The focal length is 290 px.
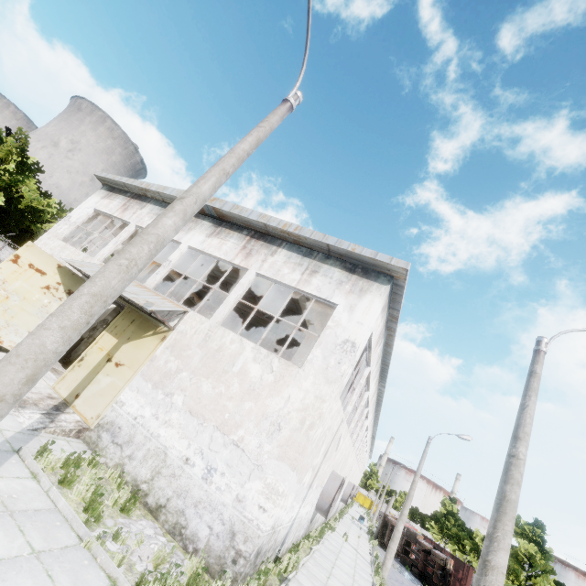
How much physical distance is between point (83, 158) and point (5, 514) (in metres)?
92.5

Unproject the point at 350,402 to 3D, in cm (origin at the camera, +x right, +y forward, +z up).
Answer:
(253, 1297, -484)

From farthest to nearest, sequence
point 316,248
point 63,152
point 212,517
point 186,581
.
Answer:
point 63,152 > point 316,248 > point 212,517 > point 186,581

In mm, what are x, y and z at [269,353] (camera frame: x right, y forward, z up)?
(-784, 9836, -2044)

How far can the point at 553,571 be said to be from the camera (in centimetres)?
2705

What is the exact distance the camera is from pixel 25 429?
7.95 metres

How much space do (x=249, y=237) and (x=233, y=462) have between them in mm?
8801

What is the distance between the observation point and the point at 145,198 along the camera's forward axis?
55.0 ft

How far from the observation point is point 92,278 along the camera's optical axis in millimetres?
3848

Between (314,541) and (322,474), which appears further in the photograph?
(314,541)

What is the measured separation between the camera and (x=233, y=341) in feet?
34.0

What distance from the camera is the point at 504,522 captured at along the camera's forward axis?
5.89 metres

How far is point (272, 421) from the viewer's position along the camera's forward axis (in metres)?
8.62

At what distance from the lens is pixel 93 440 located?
9.38 metres

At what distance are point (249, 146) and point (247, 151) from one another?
0.10 m

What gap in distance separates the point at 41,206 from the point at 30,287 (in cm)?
1396

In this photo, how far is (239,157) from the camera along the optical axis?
510 centimetres

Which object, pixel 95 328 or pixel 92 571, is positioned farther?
pixel 95 328

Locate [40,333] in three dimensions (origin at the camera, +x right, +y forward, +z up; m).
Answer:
(-3.00, 3.49, -0.48)

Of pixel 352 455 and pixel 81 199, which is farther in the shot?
pixel 81 199

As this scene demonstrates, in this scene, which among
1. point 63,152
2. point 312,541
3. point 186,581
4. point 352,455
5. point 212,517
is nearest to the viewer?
point 186,581

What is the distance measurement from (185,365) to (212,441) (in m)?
2.80

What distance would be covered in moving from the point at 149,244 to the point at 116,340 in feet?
29.8
